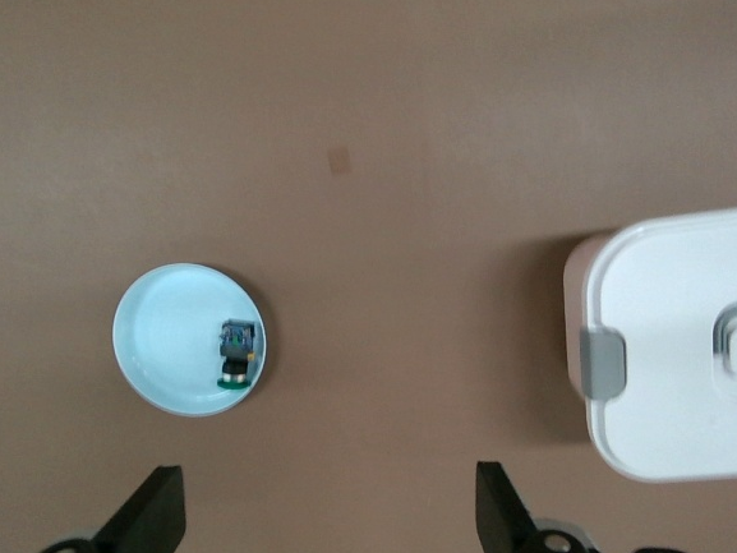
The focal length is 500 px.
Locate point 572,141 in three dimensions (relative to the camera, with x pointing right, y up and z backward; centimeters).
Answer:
(22.6, 15.0, -55.0)

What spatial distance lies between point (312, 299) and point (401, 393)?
0.517 ft

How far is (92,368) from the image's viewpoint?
0.610m

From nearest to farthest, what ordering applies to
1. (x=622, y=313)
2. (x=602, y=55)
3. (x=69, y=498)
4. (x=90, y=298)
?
(x=622, y=313) → (x=602, y=55) → (x=90, y=298) → (x=69, y=498)

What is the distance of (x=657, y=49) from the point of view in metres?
0.533

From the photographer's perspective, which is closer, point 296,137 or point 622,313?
point 622,313

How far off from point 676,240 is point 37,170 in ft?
2.216

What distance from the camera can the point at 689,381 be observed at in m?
0.436

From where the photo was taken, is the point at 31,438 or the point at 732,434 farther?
the point at 31,438

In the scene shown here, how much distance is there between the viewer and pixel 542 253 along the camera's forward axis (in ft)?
1.864

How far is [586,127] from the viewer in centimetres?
54.7

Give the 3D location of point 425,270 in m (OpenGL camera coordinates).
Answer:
(0.067, 0.007, -0.576)

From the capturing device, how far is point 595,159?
55.1 centimetres

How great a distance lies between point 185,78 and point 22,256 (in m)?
0.295

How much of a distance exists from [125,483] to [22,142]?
43.9 cm

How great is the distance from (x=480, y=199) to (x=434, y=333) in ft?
0.538

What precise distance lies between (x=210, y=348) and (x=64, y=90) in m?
0.340

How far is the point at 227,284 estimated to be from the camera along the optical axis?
1.908 feet

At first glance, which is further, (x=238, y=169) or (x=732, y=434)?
(x=238, y=169)

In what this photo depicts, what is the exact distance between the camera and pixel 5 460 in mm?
632

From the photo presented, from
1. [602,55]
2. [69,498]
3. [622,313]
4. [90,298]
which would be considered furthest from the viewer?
[69,498]

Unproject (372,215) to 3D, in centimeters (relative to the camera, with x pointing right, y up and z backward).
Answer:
(0.4, 7.0, -57.0)

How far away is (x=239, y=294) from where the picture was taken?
0.583m
